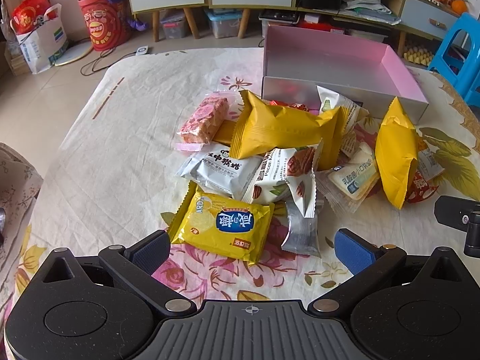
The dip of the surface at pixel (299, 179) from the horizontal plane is 33°.
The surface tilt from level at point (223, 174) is 2°.
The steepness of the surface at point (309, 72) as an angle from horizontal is 1°.
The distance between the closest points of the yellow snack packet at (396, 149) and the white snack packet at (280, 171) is 61 mm.
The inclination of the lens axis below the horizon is 56°.
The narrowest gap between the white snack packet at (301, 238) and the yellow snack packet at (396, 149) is 63 mm.
